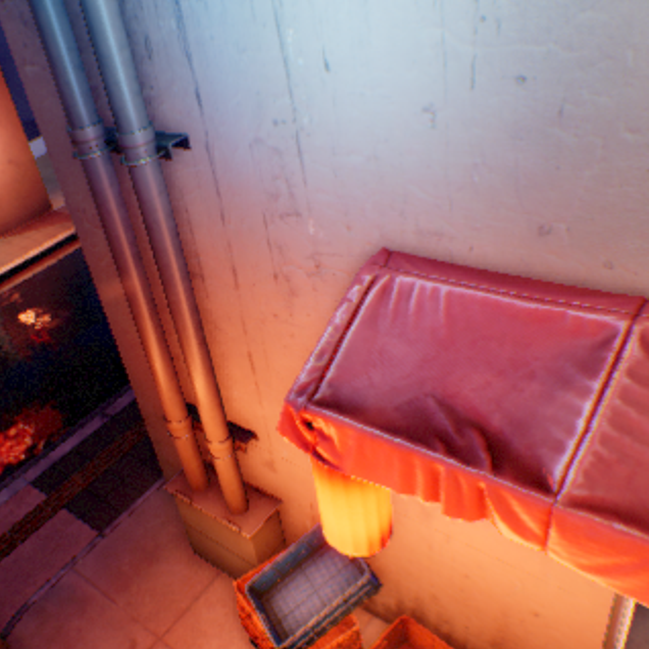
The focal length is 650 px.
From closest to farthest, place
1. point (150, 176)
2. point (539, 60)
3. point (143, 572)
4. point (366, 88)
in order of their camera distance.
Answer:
1. point (539, 60)
2. point (366, 88)
3. point (150, 176)
4. point (143, 572)

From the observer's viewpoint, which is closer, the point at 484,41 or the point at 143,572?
the point at 484,41

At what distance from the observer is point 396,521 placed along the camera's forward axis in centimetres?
494

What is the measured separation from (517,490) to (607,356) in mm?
670

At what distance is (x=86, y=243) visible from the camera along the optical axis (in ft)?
17.8

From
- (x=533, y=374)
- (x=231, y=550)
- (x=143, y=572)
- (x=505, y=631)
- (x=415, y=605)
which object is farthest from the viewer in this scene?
(x=143, y=572)

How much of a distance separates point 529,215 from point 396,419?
108 centimetres

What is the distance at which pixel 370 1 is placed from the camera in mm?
2948

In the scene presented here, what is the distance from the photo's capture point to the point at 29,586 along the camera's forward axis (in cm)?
638

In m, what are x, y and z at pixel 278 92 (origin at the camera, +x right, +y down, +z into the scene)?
(-0.26, -1.21, 3.47)

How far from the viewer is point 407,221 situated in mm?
3460

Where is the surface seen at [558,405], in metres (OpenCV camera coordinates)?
(0.93, 0.33, 2.85)

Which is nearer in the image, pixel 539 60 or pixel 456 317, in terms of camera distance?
pixel 539 60

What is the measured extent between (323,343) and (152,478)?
16.4 ft

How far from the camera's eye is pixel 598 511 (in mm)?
2531

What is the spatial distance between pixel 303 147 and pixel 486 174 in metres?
1.01

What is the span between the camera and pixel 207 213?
14.1ft

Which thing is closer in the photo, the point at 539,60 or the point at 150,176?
the point at 539,60

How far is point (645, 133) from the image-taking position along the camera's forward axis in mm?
2664

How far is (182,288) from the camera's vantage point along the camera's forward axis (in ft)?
14.4

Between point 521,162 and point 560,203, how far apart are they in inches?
9.4

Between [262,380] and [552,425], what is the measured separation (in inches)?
102

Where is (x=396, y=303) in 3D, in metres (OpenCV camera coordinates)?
(0.34, -0.10, 3.37)
